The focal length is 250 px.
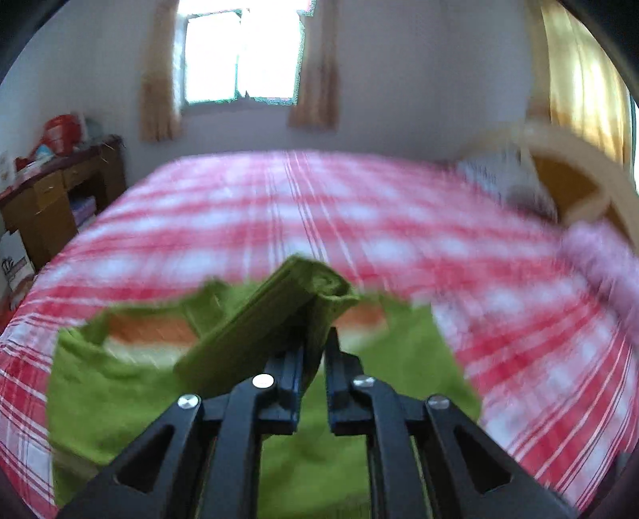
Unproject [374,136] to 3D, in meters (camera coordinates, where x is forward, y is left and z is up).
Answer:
(1.787, -0.526, 1.139)

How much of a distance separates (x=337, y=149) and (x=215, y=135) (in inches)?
39.65

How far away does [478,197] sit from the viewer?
78.7 centimetres

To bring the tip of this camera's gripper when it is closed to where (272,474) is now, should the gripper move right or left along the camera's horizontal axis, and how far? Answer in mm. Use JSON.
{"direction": "left", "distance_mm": 26}

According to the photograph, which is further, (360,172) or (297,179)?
(360,172)

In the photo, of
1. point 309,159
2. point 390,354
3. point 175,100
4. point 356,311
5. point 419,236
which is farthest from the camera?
point 175,100

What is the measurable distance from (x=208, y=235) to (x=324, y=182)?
0.419 m

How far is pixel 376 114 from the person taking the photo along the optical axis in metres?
1.672

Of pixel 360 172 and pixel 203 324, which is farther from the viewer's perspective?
pixel 360 172

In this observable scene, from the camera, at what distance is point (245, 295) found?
0.890 ft

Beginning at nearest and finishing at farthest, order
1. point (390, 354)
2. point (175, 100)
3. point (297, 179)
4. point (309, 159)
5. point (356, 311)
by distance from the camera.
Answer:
point (390, 354), point (356, 311), point (297, 179), point (309, 159), point (175, 100)

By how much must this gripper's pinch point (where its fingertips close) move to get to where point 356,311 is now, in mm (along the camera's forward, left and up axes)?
(138, -51, -10)

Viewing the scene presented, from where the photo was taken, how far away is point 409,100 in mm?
1598

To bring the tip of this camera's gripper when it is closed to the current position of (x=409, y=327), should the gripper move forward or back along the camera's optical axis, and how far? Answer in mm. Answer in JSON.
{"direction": "forward", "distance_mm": 117}

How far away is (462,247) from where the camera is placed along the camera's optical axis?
1.398ft

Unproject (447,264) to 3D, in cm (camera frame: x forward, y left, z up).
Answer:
(37.2, -23.2, 1.3)

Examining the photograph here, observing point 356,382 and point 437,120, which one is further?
point 437,120

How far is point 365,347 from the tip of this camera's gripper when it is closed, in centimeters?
11.3

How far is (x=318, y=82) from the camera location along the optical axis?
1408 mm

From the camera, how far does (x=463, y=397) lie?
17.1 cm

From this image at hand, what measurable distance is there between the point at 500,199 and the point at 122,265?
1254 mm

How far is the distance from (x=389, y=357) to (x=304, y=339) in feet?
0.489

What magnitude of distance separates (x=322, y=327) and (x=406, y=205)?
577 millimetres

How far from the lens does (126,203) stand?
0.545 metres

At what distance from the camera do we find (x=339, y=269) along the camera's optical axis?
1.121 ft

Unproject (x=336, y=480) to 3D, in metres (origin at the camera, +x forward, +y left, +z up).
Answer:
(0.121, -0.016, -0.143)

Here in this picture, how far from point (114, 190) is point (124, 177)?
18.4 cm
